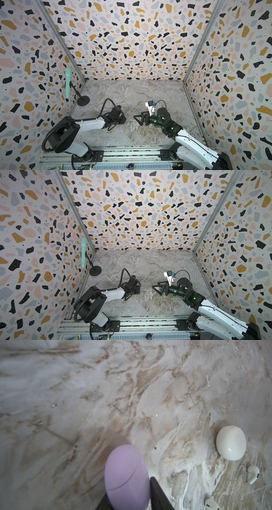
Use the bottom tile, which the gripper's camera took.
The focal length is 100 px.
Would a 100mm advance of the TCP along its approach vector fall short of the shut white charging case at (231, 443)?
No.

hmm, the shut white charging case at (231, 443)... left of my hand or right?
Right.

